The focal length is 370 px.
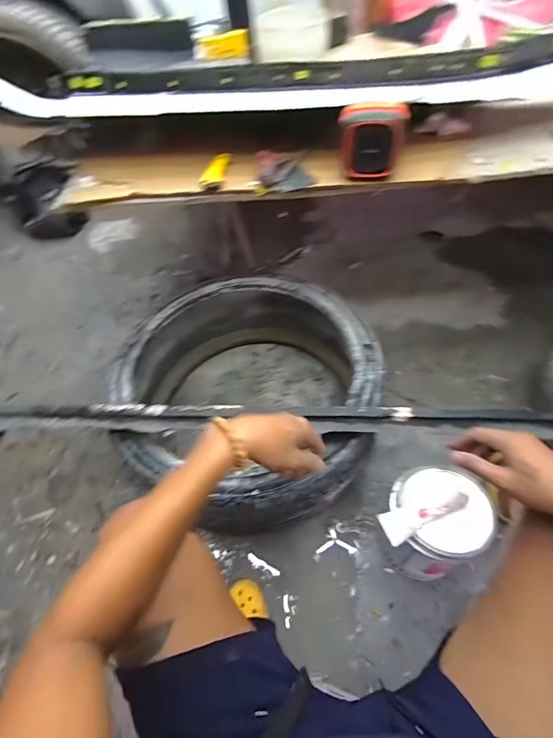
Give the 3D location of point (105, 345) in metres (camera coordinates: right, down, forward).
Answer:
(-0.563, -0.078, 1.221)

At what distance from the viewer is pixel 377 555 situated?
79.1 centimetres

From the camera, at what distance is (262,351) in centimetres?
114.8

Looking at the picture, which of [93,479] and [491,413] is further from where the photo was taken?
[93,479]

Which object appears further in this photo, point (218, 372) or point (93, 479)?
point (218, 372)

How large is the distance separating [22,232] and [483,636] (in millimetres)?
2013

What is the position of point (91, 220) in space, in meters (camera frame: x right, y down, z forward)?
(-0.778, -0.626, 1.561)

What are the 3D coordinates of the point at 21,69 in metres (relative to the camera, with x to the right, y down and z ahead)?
(-0.821, -0.963, 1.196)

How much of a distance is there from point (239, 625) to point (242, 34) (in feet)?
4.697

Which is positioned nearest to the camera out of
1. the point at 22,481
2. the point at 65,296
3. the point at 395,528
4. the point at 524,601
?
the point at 524,601

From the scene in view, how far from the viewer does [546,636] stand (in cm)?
37.9

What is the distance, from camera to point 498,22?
0.898m

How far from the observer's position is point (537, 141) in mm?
735

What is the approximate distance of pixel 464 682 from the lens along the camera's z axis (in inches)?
16.29

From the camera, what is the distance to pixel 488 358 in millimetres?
1083

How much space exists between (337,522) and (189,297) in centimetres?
66.5

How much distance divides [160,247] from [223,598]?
1418 millimetres

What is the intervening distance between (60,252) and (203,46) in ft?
3.088

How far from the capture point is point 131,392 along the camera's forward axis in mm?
824

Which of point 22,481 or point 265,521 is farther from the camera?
point 22,481

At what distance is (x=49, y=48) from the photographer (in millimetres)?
1322

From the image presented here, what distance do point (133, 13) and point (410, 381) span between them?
64.50 inches

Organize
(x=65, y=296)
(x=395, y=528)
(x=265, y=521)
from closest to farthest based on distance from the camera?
1. (x=395, y=528)
2. (x=265, y=521)
3. (x=65, y=296)
